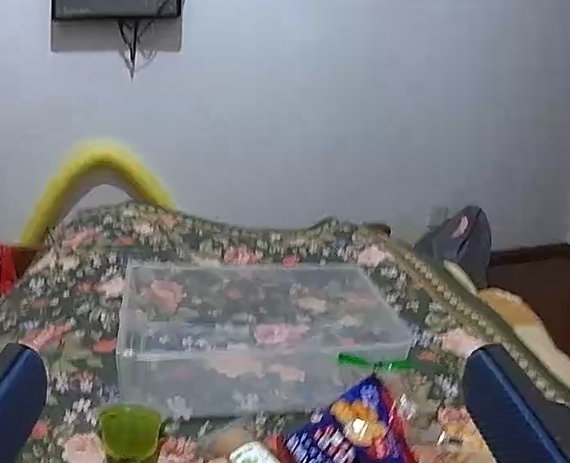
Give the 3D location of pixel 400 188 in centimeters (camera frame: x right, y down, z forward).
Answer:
(44.3, -16.0, 188.3)

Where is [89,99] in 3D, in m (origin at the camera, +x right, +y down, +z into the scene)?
(-0.610, -0.410, 1.454)

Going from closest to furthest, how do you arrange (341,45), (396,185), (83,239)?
(83,239)
(341,45)
(396,185)

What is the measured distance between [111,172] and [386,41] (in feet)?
3.398

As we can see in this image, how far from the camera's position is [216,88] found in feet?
5.108

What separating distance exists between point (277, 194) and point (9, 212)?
92.6 centimetres

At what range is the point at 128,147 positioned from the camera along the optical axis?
1.546m

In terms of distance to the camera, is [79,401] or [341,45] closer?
[79,401]

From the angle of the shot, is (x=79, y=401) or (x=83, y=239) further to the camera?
(x=83, y=239)

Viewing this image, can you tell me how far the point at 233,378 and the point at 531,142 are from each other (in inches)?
78.96

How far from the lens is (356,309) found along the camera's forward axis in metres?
0.542

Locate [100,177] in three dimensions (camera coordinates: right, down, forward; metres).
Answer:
(-0.595, -0.171, 1.542)

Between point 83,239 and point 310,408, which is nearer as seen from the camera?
point 310,408

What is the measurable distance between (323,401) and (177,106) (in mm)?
1293

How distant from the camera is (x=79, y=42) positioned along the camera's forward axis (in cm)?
138.1

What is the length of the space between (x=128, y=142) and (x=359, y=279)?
1.198 meters

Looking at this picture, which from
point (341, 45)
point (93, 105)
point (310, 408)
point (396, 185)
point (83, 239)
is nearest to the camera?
point (310, 408)

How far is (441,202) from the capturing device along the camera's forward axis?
1966 millimetres

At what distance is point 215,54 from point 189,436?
4.430ft

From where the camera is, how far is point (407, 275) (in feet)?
2.421

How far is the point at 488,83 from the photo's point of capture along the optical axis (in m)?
1.826

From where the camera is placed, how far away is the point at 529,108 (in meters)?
1.921

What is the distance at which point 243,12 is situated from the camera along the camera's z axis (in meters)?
1.488
